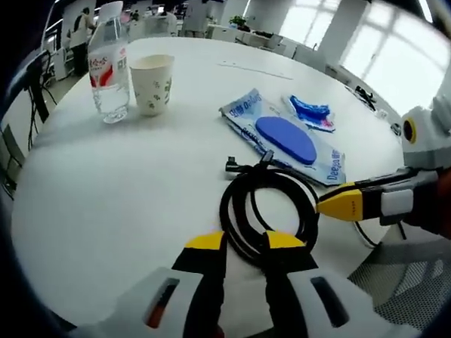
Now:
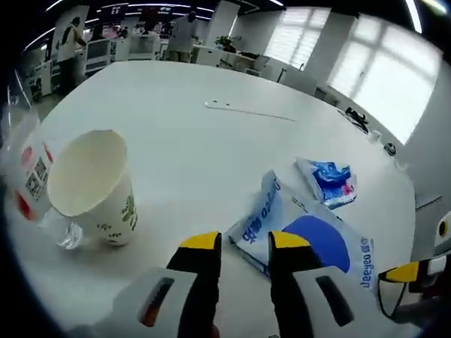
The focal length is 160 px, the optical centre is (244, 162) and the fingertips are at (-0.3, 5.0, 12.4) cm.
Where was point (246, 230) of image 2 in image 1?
[232, 109]
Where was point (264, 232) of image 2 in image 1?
[246, 116]
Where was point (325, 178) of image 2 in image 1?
[302, 105]
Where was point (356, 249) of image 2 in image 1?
[326, 154]
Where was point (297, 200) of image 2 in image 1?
[274, 109]
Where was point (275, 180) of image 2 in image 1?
[257, 95]
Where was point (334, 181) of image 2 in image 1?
[311, 110]
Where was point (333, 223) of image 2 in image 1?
[303, 130]
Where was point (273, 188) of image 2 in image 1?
[255, 98]
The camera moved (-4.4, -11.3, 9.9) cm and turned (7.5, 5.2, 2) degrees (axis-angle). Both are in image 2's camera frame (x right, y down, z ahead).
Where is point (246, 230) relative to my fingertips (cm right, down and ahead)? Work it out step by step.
Match in image 1: (232, 109)
Lens distortion: too large to triangulate
Depth: about 14.2 cm
Right of the camera: about 0.1 cm
Down from the camera: about 6.4 cm
From the fingertips = (right, down, depth) - fingertips = (0.1, 6.4, 14.2) - (-0.3, 5.0, 12.4) = (0.4, 1.4, 1.8) cm
Is that point where the fingertips would close? no
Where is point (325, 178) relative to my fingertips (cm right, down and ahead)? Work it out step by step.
Match in image 1: (302, 105)
Lens distortion: too large to triangulate
Depth: about 24.4 cm
Right of the camera: about 13.7 cm
Down from the camera: about 2.6 cm
From the fingertips = (right, down, depth) - fingertips = (13.7, 2.6, 24.4) - (-0.3, 5.0, 12.4) = (14.0, -2.4, 12.0) cm
Is that point where the fingertips would close? no
